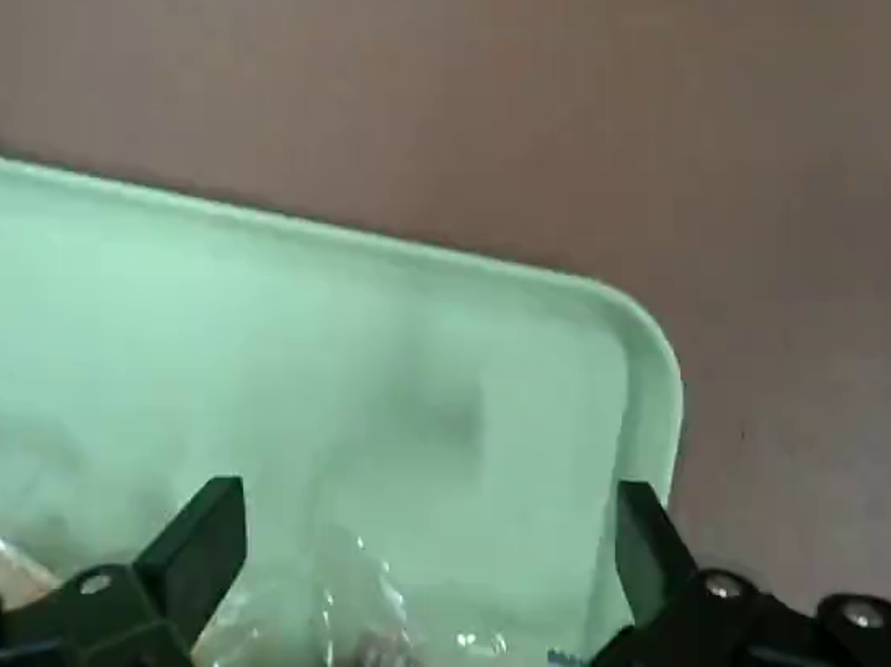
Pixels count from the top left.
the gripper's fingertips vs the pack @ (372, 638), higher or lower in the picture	higher
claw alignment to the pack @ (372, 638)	19 mm left / 51 mm down
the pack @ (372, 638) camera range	177 mm
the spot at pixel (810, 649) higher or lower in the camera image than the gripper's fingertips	lower
